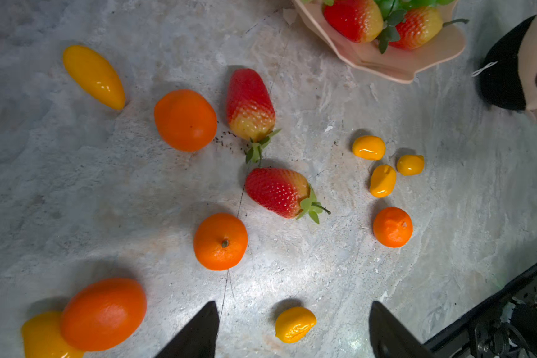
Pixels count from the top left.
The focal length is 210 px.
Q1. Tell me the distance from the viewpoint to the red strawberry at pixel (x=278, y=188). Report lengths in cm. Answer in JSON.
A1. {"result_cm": 18}

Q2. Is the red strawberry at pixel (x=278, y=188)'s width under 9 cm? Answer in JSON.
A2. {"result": true}

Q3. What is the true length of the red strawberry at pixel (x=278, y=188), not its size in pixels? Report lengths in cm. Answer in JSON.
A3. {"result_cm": 8}

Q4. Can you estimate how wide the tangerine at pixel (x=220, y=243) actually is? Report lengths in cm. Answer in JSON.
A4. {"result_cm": 4}

